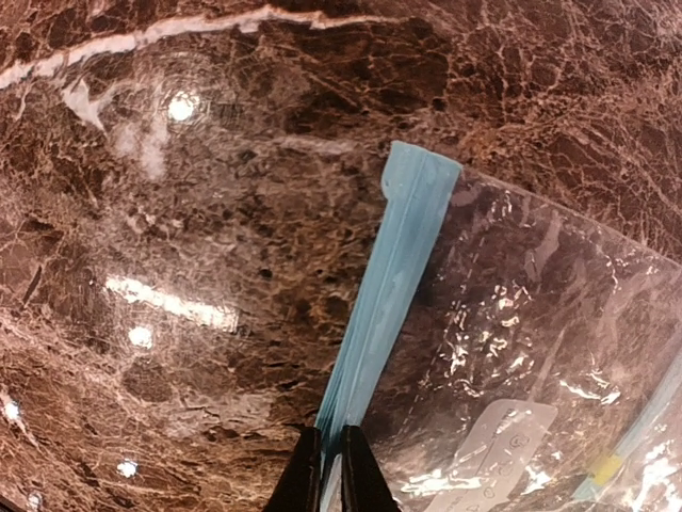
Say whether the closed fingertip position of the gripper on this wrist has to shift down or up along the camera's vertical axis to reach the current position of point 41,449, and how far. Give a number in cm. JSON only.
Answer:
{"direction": "down", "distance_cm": 2.7}

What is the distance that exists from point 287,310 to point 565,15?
0.12 m

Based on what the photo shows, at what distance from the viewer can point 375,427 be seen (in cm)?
9.7

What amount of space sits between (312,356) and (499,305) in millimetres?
52

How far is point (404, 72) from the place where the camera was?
79 millimetres

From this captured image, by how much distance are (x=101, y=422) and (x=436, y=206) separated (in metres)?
0.12

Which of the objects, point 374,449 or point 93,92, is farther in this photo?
point 374,449

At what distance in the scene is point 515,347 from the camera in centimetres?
9.3

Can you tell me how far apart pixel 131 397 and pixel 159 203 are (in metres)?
0.06

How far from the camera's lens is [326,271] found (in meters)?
0.09

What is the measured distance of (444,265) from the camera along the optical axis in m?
0.09

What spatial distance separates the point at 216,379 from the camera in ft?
0.31

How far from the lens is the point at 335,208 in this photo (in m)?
0.09

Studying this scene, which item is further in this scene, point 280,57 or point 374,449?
point 374,449

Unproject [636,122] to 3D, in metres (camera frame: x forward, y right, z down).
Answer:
(0.080, 0.095, -0.042)

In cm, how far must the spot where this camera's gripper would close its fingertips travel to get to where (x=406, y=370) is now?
2.9

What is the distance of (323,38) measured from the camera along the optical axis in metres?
0.08

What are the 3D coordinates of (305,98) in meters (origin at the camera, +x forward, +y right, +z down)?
(0.080, -0.006, -0.037)

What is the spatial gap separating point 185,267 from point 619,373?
0.474ft

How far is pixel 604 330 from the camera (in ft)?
0.31

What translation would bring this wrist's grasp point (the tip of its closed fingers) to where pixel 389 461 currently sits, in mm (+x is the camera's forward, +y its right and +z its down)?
(7, 18, 11)

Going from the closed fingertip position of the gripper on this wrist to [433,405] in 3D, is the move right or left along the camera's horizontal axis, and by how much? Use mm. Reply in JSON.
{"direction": "right", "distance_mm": 29}

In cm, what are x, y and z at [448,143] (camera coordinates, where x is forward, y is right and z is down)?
(8.3, 2.8, -2.7)

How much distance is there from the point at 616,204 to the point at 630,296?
0.03 m
